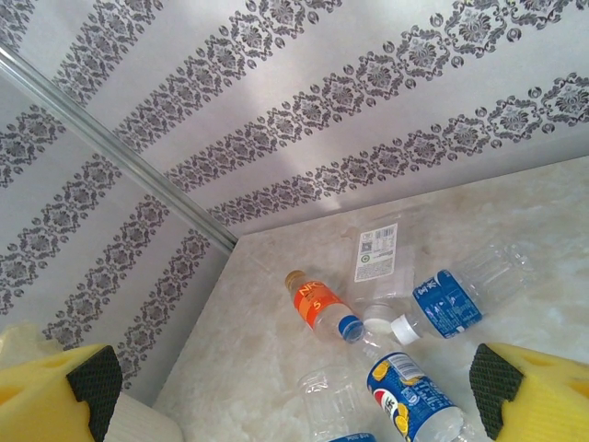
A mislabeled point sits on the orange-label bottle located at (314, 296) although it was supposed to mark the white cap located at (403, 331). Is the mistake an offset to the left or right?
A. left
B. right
A
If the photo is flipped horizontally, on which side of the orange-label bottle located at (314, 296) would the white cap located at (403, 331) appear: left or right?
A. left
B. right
A
